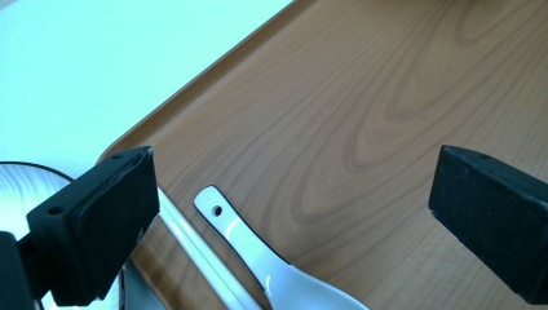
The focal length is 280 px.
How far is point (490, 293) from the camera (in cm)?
14.2
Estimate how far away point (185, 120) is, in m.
0.20
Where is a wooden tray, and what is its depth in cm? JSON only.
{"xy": [313, 123], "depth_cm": 19.0}
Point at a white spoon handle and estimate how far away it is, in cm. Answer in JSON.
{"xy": [263, 261], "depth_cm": 14.5}
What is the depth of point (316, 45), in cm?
22.1
